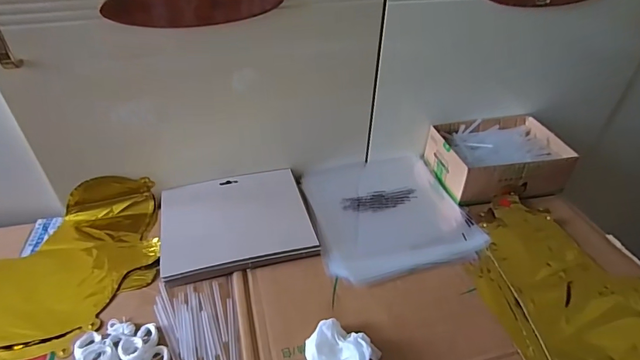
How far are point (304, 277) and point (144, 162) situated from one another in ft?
1.196

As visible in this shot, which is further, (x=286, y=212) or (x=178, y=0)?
(x=286, y=212)

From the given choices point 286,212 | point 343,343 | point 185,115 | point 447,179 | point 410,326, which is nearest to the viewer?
point 343,343

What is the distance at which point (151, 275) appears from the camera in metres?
0.501

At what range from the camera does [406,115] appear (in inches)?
30.47

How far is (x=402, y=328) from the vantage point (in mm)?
453

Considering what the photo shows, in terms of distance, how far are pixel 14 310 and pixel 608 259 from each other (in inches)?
28.88

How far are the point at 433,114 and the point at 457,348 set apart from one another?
0.467m

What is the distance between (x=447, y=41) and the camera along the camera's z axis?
0.717 m

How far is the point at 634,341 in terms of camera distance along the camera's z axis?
45.0cm

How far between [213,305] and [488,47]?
61.8cm

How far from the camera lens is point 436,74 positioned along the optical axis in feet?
2.445

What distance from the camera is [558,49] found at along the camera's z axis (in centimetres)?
68.8

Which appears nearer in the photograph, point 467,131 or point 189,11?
point 189,11

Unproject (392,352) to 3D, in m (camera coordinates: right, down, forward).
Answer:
(0.077, 0.182, 0.428)

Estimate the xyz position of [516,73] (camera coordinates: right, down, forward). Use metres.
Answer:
(0.354, -0.192, 0.732)

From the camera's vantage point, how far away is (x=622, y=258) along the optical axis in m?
0.547

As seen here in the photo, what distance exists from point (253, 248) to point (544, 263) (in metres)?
0.381

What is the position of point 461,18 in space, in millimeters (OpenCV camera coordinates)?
(243, -277, 697)

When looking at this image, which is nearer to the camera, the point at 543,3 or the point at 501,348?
the point at 501,348

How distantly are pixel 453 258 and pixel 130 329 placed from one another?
0.398 m

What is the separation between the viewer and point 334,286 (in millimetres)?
491

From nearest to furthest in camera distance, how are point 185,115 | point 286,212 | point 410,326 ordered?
point 410,326 → point 286,212 → point 185,115
